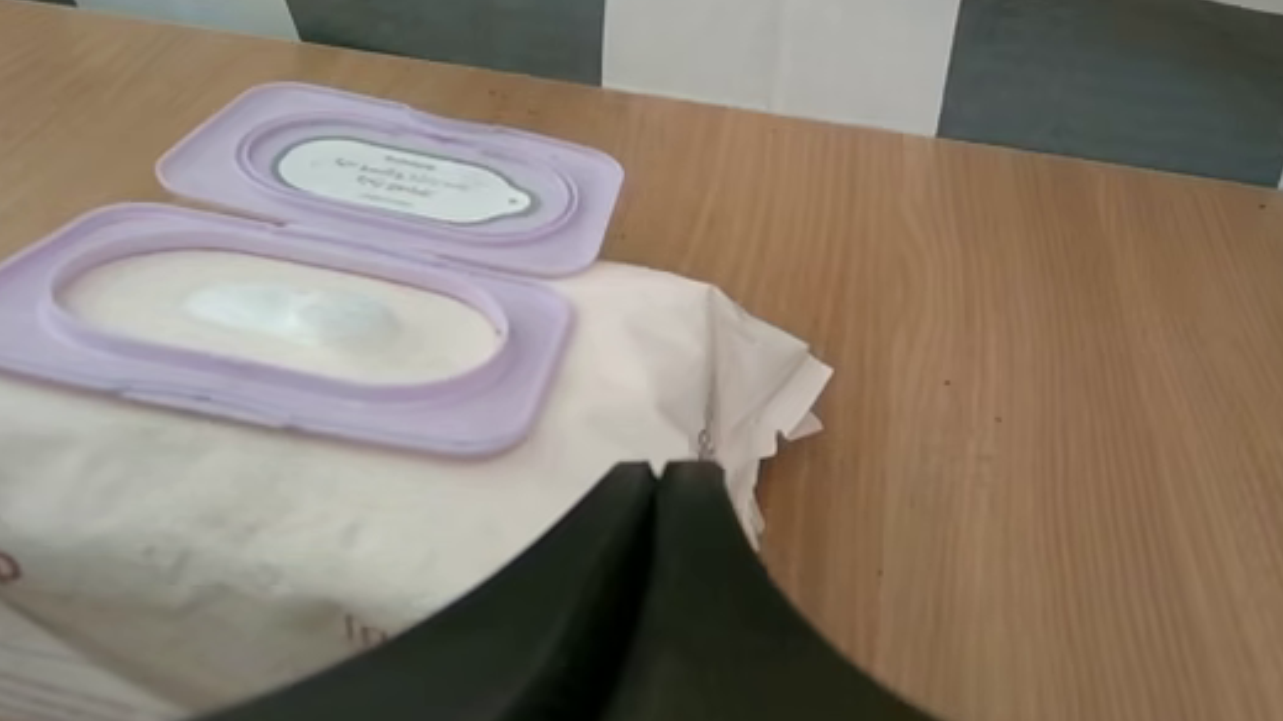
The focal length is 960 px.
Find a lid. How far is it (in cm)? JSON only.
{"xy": [391, 176], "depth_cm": 25.3}
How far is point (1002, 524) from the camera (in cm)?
26.5
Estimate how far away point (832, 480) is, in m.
0.271
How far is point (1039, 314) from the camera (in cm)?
34.3
